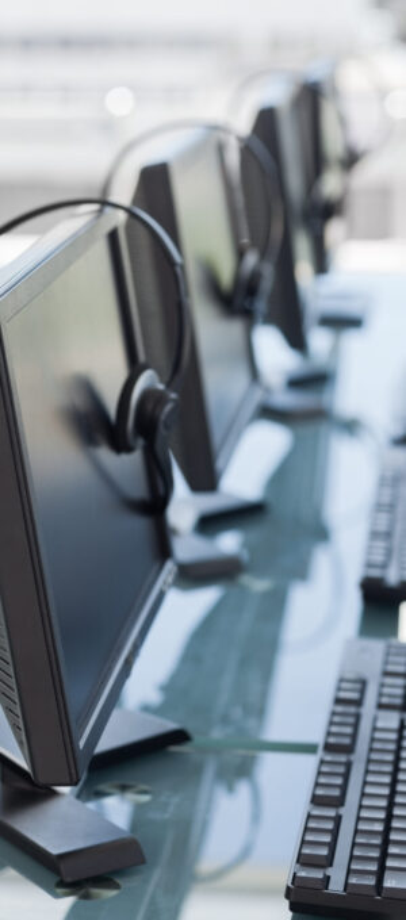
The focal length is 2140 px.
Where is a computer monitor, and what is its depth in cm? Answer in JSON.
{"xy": [211, 278], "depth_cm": 196.6}
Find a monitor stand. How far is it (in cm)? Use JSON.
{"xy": [200, 547], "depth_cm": 201.6}
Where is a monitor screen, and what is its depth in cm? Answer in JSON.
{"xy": [211, 282], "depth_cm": 196.5}
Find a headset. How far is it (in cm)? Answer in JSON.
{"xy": [249, 255], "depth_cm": 206.6}
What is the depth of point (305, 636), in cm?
184.5
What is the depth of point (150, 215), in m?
1.809
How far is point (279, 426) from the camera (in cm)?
242.2
